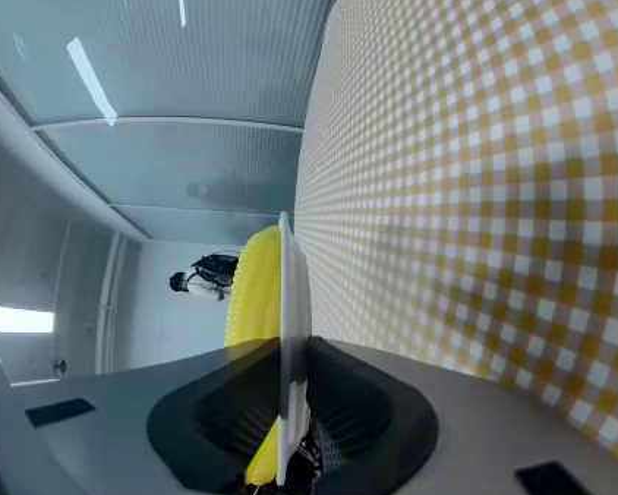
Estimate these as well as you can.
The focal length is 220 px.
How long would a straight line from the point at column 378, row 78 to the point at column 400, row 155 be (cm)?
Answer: 13.8cm.
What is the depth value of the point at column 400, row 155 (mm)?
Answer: 222mm.
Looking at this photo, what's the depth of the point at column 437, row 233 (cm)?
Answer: 17.4cm.
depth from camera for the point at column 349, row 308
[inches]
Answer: 13.5in.
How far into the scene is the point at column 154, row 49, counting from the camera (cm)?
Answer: 53.0cm.
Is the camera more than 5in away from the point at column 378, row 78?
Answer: Yes.
